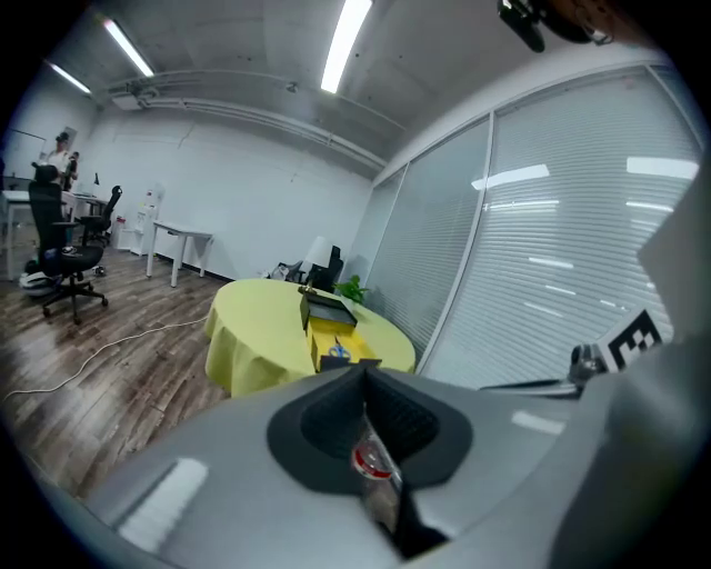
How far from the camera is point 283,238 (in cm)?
265.3

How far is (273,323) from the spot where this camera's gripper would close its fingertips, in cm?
53.6

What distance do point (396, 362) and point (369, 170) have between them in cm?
334.8

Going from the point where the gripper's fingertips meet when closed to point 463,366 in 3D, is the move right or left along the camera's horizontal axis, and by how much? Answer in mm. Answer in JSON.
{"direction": "right", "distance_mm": 449}

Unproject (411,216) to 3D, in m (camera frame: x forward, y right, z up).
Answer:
(1.361, 0.461, 0.584)

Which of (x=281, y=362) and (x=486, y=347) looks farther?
(x=486, y=347)

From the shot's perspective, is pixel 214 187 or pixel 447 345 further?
pixel 214 187

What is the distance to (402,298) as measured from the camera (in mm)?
1166

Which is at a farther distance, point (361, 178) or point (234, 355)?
point (361, 178)

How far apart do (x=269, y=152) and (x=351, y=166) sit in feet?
4.91

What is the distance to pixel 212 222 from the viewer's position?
2215 mm

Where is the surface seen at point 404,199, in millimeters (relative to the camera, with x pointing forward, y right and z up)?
(1559, 469, 848)

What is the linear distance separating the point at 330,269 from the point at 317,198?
127.6 cm

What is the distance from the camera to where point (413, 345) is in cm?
92.9

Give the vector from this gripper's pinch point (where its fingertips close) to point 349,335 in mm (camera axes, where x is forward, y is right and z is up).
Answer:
(557, -45, -159)

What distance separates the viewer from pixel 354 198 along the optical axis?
286.8cm

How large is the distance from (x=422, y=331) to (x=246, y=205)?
3.11 metres

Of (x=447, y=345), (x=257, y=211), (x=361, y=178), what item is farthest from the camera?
(x=361, y=178)

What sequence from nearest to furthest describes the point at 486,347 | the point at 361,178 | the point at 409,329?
the point at 486,347
the point at 409,329
the point at 361,178

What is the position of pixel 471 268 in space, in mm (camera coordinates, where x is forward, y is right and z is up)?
(723, 549, 73)

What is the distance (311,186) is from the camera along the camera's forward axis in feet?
8.60

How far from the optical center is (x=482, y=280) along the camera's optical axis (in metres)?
0.65

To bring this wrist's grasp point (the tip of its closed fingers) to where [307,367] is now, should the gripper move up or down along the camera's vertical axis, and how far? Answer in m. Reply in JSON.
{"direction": "down", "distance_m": 0.165}

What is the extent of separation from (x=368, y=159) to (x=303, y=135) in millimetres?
1130

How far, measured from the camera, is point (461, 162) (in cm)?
91.5

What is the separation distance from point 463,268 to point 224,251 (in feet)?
10.69

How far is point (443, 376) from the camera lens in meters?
0.69
